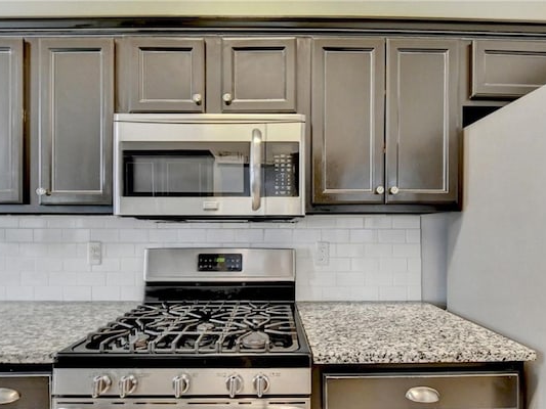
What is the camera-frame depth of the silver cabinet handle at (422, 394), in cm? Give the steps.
Edge pixels: (404, 394), (439, 394)
Actual size parallel to the image plane ≈ 11.3 cm
Size in the image = 439 - 404 = 35 px
Focal length ≈ 360 px
Distance from the camera = focal length · actual size / size in the image = 360 · 11.3 / 35 = 116.2 cm
